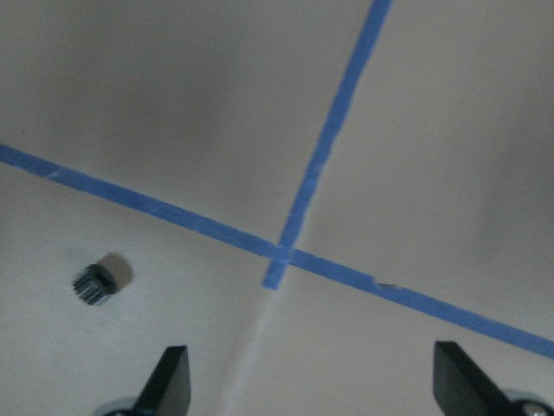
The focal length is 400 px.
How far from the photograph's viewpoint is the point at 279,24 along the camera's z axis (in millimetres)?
217

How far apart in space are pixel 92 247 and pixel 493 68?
24.6 cm

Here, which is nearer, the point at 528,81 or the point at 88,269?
the point at 528,81

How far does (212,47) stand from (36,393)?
0.767 feet

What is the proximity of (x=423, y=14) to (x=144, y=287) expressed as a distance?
218 millimetres

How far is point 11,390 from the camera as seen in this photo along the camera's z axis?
24.8 centimetres

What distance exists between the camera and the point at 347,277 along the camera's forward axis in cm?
23.2

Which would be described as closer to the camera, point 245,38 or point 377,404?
point 245,38

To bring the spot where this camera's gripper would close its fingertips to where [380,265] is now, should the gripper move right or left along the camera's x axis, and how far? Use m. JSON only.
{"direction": "right", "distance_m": 0.046}

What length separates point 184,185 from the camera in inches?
9.03

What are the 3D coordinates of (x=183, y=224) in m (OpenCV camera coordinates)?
(-0.055, 0.009, 0.232)

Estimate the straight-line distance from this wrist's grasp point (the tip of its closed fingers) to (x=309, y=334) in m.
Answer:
0.078

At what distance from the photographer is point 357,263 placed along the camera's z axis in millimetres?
230

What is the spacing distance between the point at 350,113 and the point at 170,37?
0.106 m

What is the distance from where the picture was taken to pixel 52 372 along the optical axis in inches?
9.68

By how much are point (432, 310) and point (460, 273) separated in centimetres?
2.7

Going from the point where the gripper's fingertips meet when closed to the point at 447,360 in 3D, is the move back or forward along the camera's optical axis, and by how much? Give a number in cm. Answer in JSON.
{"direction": "back", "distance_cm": 2.8}

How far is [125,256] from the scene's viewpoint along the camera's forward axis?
236mm

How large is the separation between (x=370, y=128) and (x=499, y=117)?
6.9 cm

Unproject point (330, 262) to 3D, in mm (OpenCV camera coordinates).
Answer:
(29, 31, 231)

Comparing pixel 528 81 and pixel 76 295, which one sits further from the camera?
pixel 76 295

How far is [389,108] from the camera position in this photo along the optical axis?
0.721ft

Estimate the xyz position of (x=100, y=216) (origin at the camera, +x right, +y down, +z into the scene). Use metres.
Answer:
(-0.103, 0.005, 0.233)

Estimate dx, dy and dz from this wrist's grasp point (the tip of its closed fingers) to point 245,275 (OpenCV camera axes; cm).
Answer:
(-3.1, -1.9, 7.4)

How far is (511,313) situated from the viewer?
0.755 feet
